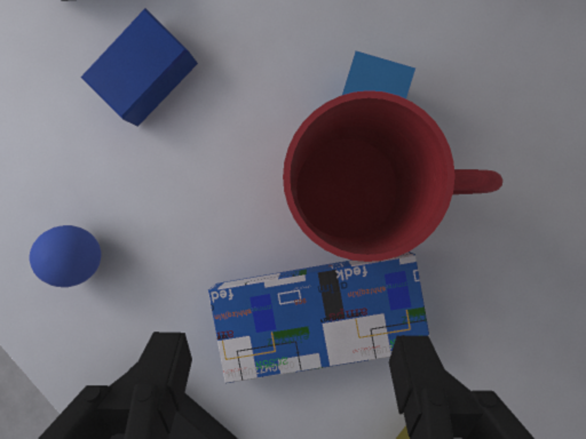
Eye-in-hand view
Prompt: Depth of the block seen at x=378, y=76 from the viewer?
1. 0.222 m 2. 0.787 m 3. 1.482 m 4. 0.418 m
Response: 1.

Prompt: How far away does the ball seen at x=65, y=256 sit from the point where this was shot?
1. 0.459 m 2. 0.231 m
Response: 2.

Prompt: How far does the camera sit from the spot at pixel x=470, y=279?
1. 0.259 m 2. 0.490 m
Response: 1.

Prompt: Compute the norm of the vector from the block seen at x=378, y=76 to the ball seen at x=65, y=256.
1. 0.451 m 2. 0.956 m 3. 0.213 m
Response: 3.

